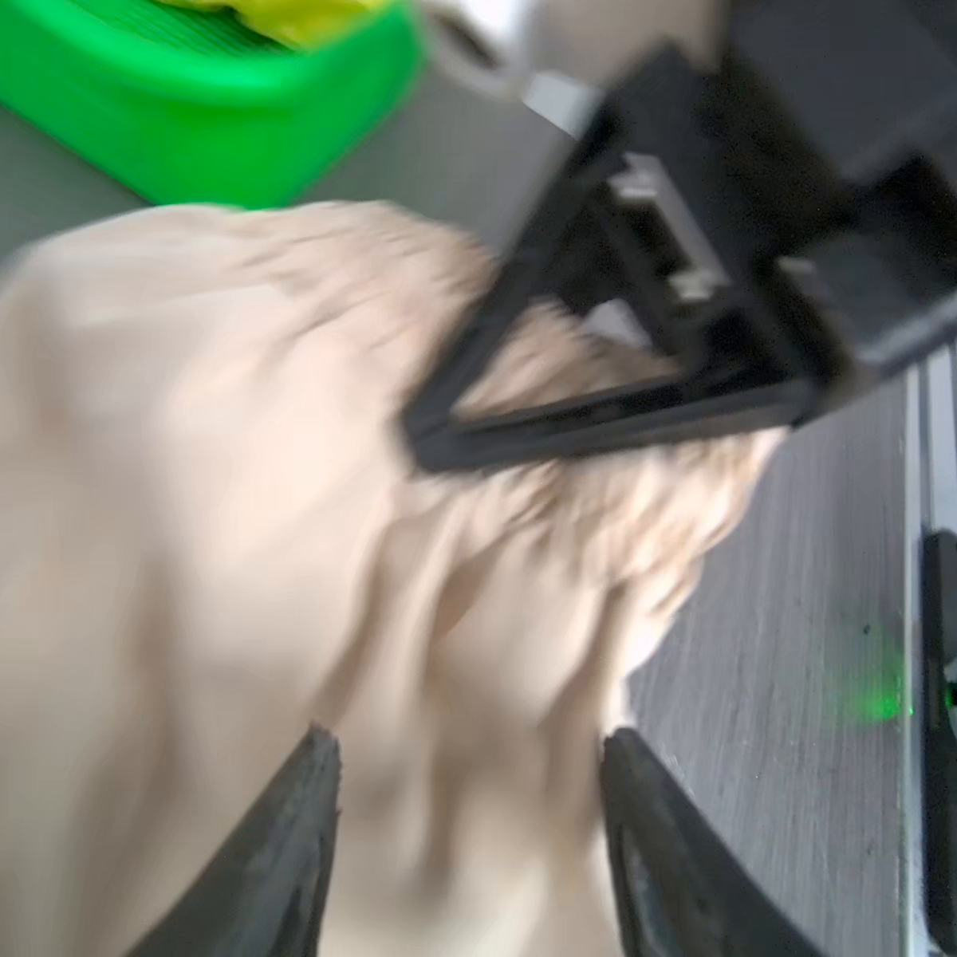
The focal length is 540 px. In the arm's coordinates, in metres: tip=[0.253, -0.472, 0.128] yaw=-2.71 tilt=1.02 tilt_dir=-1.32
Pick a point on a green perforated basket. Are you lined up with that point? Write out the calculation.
Green perforated basket: pixel (221, 90)
Spot straight below the gripper: (368, 782)
Offset right in the image ≈ -0.079 m
Offset up in the image ≈ 0.183 m
Image right, in the arm's axes = (cos(yaw), sin(yaw)) = (cos(-2.71), sin(-2.71)) = (-0.908, -0.418)
Image up, in the arm's axes = (-sin(yaw), cos(yaw)) = (0.418, -0.908)
Move = offset right · image right + offset up · image up = -0.079 · (-0.908, -0.418) + 0.183 · (0.418, -0.908) = (0.148, -0.133) m
New position = tip + move = (0.253, -0.472) + (0.148, -0.133) = (0.401, -0.605) m
Distance to move = √(0.148² + (-0.133)²) = 0.199 m
Lined up (within 0.02 m)? 0.199 ≥ 0.02, so no
